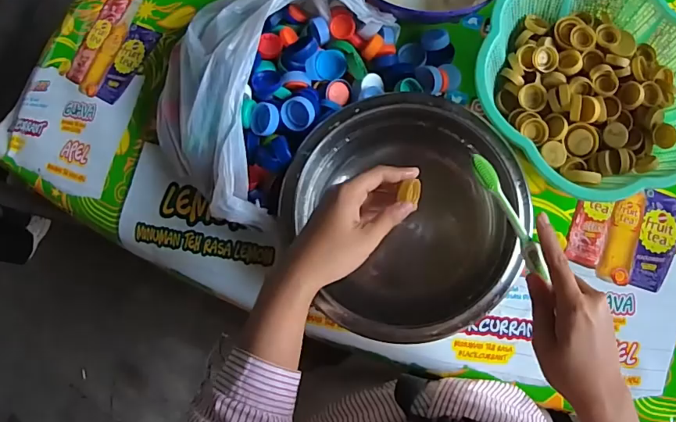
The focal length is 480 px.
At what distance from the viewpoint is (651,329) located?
43.3 centimetres

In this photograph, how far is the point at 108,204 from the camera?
21.91 inches

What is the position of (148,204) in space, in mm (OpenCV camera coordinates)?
(-228, -2, 546)

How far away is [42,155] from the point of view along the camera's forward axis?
59.3 cm

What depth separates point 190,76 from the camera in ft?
1.57

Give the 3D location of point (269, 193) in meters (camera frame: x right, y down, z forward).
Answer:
(-0.065, -0.016, 0.458)

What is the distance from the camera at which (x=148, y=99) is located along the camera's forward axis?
581mm

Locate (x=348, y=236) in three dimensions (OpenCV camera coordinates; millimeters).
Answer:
(8, 20, 373)

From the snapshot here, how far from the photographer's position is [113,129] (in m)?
0.58

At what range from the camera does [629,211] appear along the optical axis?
0.46 m

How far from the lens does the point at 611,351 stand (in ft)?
0.99

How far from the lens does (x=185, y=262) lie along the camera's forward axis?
53.4cm
